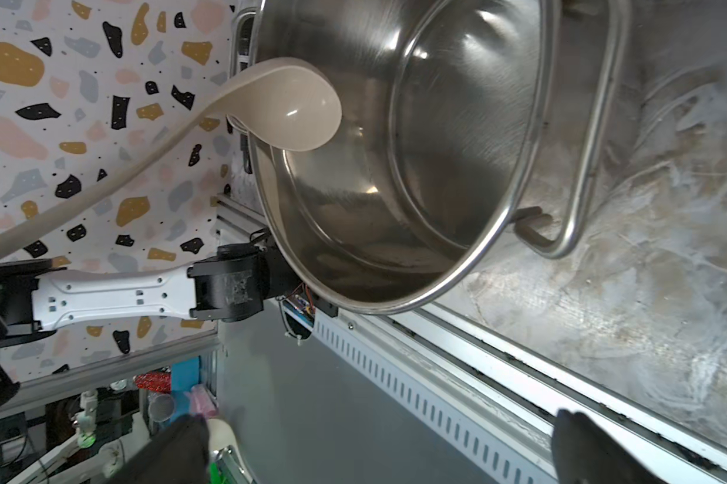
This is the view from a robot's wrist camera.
Prompt: Which way, and how far, should the hand shift sideways to be centered on the spoon at 292,108? No need to be exact. Spell it out.
Response: Left by seven centimetres.

Prompt: Teleop check: in the wrist view, should I jog up or down to line up with the spoon at 292,108, and how far? No need to be exact. Spell it out.
Response: Up by two centimetres.

Prompt: Would the hand remain short of the spoon at 292,108 following a 10 centimetres forward move along its axis?
Response: Yes.

